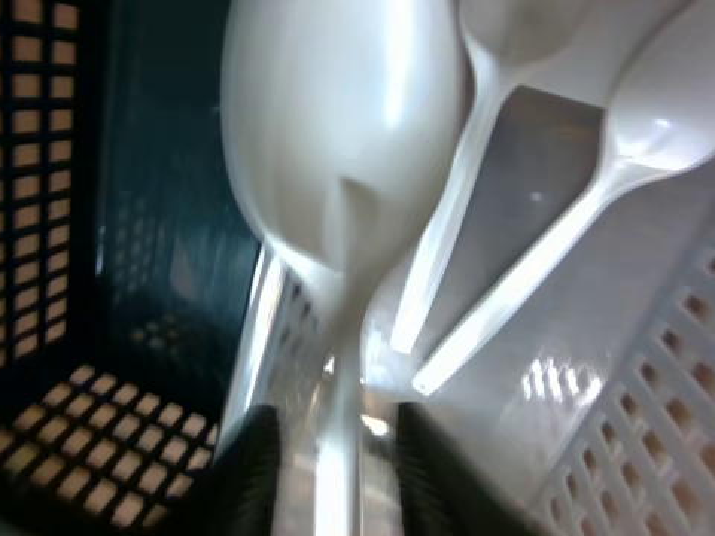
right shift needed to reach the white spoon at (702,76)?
Yes.

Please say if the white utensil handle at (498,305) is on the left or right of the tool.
right

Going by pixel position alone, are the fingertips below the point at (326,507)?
No.

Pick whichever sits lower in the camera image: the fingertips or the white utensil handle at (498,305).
The fingertips.

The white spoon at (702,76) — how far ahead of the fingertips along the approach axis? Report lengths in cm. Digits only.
8.0

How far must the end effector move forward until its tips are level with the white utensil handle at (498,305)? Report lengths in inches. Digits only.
3.5

